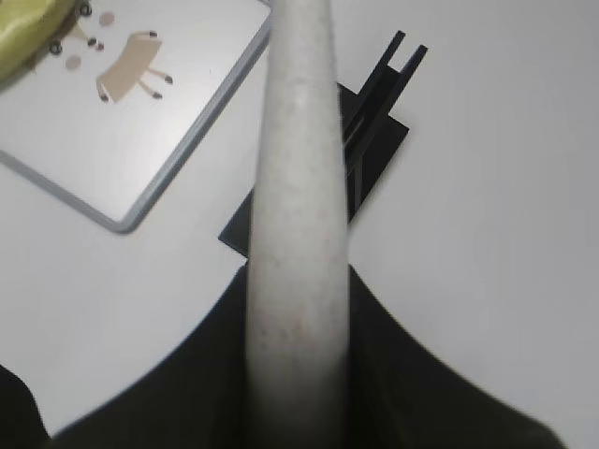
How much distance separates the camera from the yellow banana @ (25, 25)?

32.7 centimetres.

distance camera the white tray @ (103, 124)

35.0 centimetres.

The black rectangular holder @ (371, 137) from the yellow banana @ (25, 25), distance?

26.3 centimetres.

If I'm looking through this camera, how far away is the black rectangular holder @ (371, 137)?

24.5 centimetres.

